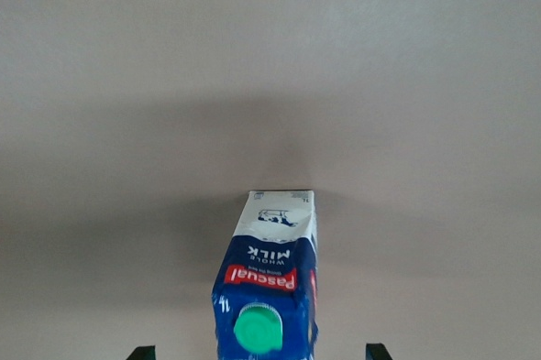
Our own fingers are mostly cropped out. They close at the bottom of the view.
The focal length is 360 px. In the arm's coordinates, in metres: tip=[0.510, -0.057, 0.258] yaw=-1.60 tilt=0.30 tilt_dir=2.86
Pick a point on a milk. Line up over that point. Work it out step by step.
Milk: at (269, 293)
Where the gripper would land: (290, 180)
Error right in the picture ≈ -0.006 m
Error up in the picture ≈ -0.027 m
Picture right, in the arm's axes = (cos(yaw), sin(yaw)) = (cos(-1.60), sin(-1.60)) = (-0.029, -1.000)
Picture up, in the arm's axes = (-sin(yaw), cos(yaw)) = (1.000, -0.029)
Move = error right × picture right + error up × picture up = -0.006 × (-0.029, -1.000) + (-0.027) × (1.000, -0.029) = (-0.027, 0.007) m
Goal = tip + move = (0.510, -0.057) + (-0.027, 0.007) = (0.483, -0.050) m
Length of the move = √((-0.027)² + 0.007²) = 0.028 m
Lined up before moving (within 0.02 m)? 0.028 ≥ 0.02, so no
